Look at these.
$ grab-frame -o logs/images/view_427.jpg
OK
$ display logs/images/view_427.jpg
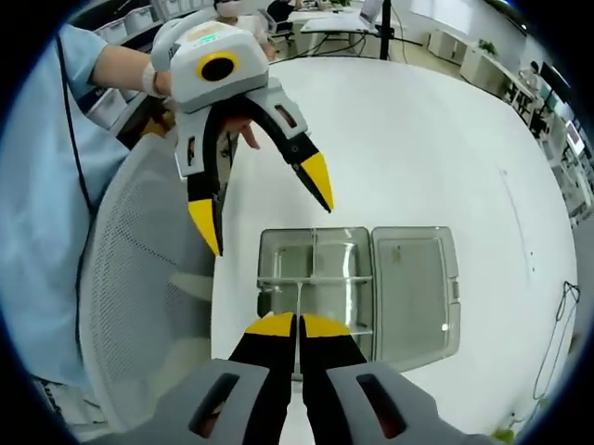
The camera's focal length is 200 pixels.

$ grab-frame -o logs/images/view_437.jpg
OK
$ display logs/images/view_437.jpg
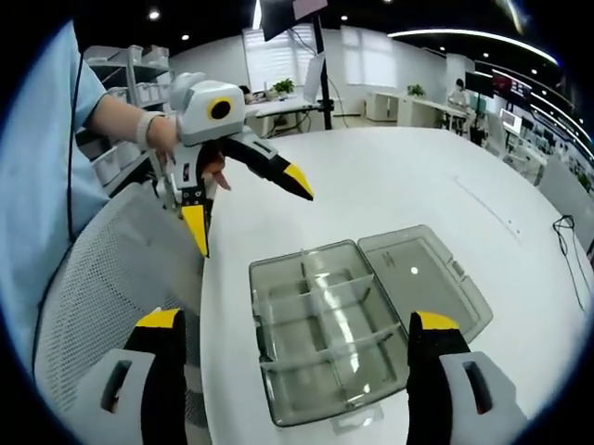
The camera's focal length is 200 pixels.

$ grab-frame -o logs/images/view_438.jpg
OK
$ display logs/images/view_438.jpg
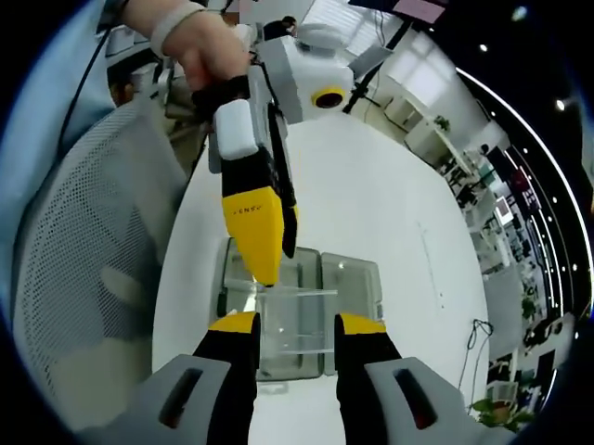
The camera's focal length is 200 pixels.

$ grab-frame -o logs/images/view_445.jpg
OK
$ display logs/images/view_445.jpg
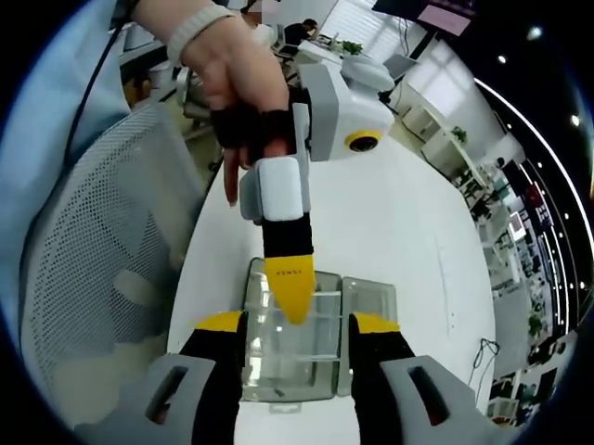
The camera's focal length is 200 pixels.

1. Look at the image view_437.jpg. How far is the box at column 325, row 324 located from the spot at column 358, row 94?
5189 mm
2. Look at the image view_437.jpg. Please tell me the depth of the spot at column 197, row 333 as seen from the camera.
203 mm
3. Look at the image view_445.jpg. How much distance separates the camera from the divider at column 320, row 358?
213 mm
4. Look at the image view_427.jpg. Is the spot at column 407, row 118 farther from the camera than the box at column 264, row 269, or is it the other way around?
the spot at column 407, row 118
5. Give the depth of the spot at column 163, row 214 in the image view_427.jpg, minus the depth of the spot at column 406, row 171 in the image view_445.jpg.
-369 mm
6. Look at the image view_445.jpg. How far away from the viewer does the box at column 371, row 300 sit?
263 mm
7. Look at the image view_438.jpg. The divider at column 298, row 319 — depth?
241 mm
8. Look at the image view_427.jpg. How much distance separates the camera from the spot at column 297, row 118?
146 mm
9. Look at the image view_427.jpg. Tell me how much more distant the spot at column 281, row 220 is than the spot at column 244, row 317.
42 mm
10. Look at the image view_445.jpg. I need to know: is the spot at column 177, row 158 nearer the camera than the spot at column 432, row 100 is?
yes
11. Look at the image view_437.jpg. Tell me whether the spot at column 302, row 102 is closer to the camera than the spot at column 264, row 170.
no
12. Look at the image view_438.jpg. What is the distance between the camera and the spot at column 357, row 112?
2933 mm
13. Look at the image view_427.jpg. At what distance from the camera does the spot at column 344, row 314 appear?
207 mm
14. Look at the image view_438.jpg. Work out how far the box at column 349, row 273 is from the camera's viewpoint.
279 mm
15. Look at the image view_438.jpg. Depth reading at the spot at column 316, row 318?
221 mm
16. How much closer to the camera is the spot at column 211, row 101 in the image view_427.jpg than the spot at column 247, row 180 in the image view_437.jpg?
327 mm
